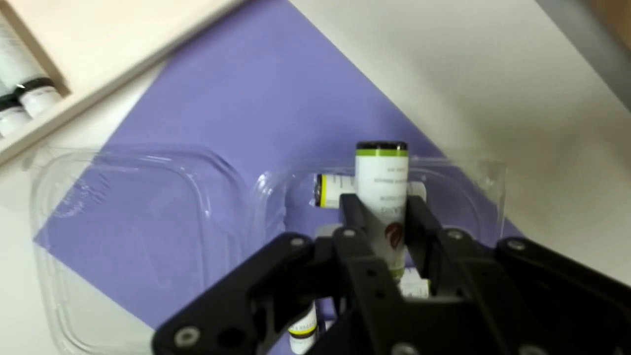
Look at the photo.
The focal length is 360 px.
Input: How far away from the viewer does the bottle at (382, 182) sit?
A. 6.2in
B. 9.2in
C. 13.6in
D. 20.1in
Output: A.
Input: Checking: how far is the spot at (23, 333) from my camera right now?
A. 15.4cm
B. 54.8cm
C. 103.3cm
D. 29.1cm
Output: D.
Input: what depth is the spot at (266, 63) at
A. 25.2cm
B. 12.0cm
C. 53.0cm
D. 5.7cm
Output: A.
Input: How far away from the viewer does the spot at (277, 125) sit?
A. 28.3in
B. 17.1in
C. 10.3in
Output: C.
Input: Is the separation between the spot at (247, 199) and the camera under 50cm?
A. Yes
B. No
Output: A.
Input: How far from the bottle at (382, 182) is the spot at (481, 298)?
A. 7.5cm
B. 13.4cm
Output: A.
